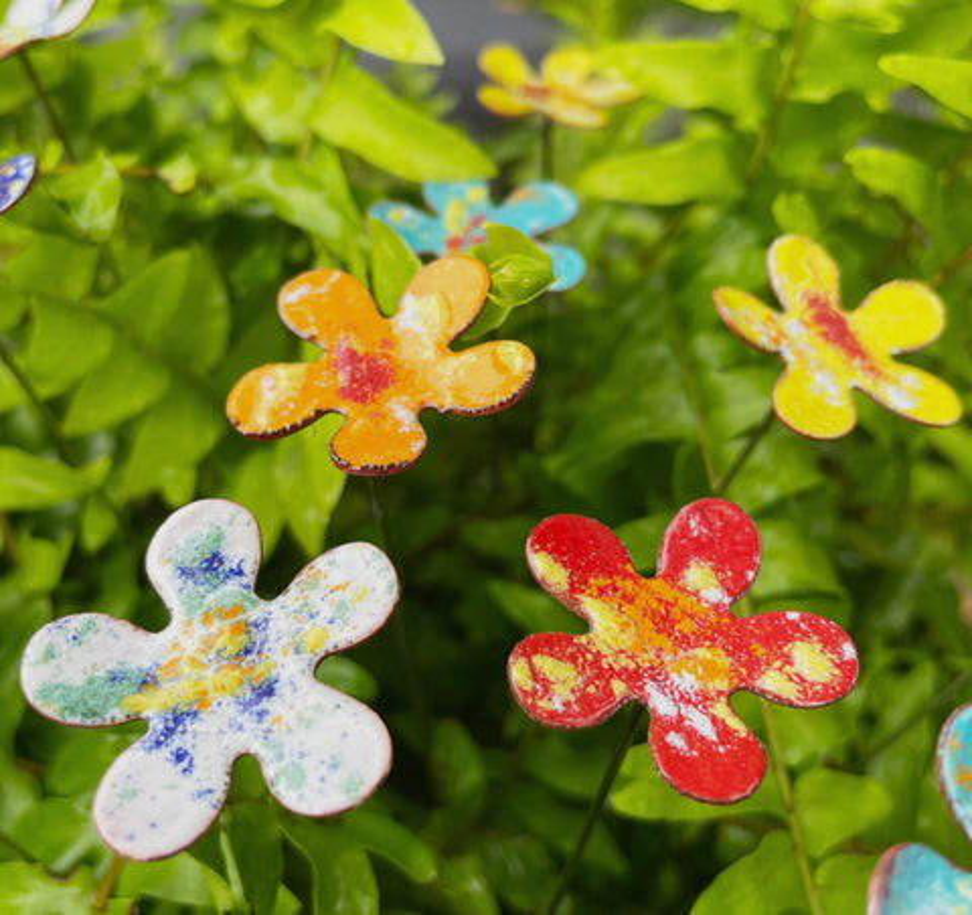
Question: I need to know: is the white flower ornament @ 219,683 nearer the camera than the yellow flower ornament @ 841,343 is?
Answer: yes

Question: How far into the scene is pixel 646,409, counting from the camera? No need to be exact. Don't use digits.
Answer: thirty-eight centimetres

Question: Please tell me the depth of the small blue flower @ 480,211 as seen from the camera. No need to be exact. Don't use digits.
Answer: thirty-seven centimetres

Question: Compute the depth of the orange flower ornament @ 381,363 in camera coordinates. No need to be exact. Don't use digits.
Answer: twenty-eight centimetres

